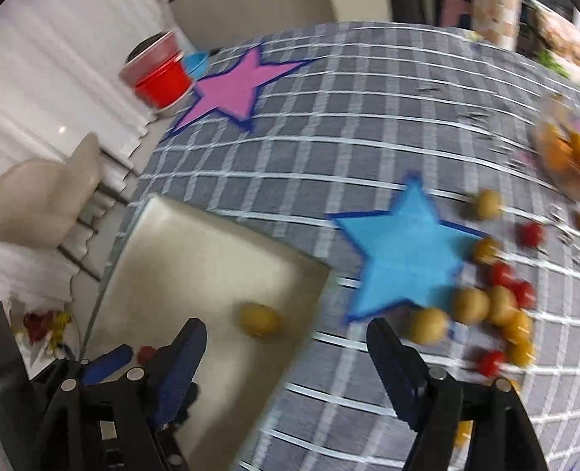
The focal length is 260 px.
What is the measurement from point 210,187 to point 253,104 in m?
0.126

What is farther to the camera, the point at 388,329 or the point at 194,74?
the point at 194,74

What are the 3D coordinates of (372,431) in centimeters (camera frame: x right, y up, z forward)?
(5.9, -13.5, 13.3)

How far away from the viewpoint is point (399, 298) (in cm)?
16.5

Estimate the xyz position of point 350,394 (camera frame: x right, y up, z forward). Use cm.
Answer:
(4.3, -11.0, 14.9)

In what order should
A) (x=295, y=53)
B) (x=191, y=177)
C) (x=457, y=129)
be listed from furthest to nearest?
(x=295, y=53)
(x=191, y=177)
(x=457, y=129)

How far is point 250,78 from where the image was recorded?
321mm

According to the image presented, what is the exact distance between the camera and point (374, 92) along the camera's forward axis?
0.804 feet

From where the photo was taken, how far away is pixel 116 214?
1185mm

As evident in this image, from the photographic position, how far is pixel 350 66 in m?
0.273

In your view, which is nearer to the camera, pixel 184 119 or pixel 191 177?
pixel 191 177

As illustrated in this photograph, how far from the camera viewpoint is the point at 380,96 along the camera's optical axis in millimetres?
240

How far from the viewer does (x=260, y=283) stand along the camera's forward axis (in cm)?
19.8

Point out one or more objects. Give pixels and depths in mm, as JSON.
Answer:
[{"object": "loose fruit", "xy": [475, 304], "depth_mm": 129}]

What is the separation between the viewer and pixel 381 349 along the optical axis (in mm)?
89

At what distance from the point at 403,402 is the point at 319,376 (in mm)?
107

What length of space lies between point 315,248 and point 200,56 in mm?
1882

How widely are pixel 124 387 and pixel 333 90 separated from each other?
315 millimetres
